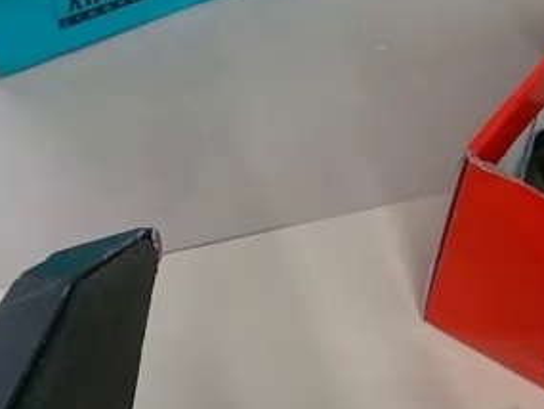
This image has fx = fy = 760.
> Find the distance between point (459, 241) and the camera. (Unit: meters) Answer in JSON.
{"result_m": 0.231}
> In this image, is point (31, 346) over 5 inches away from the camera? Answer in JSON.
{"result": false}
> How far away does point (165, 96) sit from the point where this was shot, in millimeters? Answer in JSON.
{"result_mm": 372}
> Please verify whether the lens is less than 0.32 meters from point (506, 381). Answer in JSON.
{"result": true}
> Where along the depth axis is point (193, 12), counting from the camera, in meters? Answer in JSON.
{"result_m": 0.427}
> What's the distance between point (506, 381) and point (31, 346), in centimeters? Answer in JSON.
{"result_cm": 21.4}
